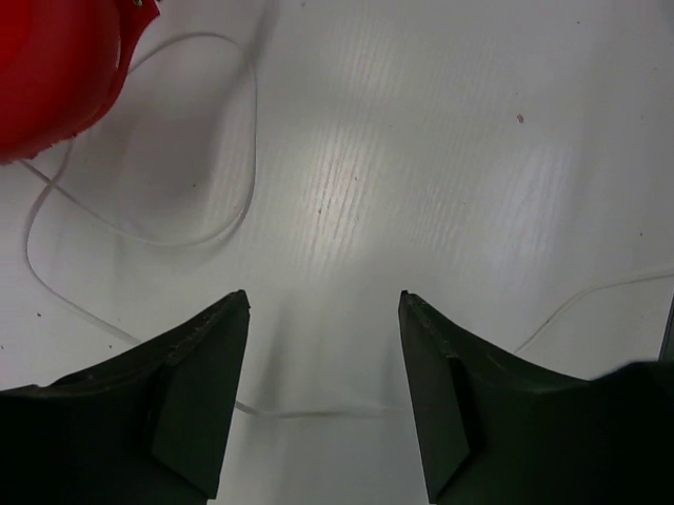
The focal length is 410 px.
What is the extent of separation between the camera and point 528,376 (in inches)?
2.91

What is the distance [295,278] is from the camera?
22.7 cm

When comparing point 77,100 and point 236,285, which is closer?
point 77,100

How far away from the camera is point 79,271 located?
231 millimetres

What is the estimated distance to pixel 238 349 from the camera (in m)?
0.142

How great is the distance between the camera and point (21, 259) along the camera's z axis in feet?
0.760

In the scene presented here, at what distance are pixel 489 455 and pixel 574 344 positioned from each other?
18.8 centimetres

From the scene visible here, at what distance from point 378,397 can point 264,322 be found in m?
0.074

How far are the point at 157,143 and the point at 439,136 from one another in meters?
0.157

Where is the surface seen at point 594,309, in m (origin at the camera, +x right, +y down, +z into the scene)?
(0.137, 0.031, 0.222)

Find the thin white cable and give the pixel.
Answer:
(159, 242)

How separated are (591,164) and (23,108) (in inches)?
10.02

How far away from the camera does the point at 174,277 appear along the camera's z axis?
0.751 feet

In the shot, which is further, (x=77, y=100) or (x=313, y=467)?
(x=313, y=467)

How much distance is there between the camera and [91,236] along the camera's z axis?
23.1 centimetres

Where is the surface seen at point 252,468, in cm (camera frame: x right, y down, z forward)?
(-4.9, 11.9, 22.5)

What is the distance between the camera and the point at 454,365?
0.083 metres

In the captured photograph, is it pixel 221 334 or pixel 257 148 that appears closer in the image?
pixel 221 334

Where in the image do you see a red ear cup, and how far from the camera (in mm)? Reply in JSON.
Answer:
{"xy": [54, 74], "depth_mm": 126}
